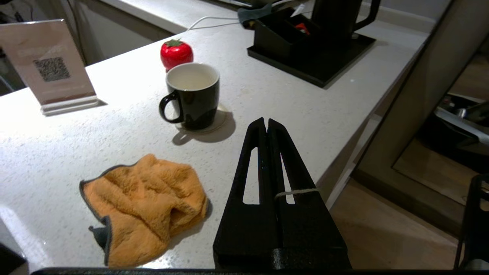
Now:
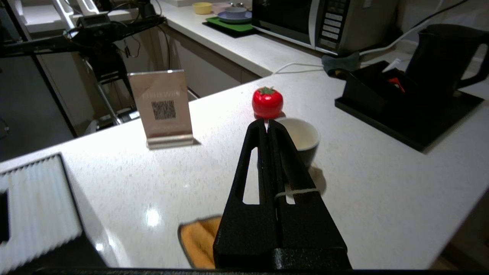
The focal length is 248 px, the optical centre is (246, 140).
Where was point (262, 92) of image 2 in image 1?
[169, 44]
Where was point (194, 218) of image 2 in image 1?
[100, 174]
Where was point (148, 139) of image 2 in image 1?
[43, 106]
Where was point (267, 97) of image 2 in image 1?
[174, 49]
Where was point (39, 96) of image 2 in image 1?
out of view
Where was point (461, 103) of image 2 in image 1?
[358, 44]
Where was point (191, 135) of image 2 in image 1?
[94, 96]
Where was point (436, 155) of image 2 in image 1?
[334, 89]
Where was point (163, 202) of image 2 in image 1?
[64, 165]
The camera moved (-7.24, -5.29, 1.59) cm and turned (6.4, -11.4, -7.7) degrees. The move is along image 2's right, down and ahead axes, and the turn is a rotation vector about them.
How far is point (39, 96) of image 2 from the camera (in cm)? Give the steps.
In image 1: out of view, so can't triangulate
Estimated depth ≈ 153.3 cm
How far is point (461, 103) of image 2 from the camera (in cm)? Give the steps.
In image 1: (358, 44)
Lens distortion: small
Corrected for the turn = (358, 44) rotated by (-6.4, 11.4, 7.7) degrees = (430, 85)
Parallax in x = 430 - 461 = -31 px
Pixels from centre = 430 - 246 = 184 px
Depth = (focal length * move right - pixels from centre * move ahead) / parallax = (248 * (-7.24) - 184 * 1.59) / (-31) = (-1795.52 - 292.56) / (-31) = -2088.08 / (-31) = 67.4 cm
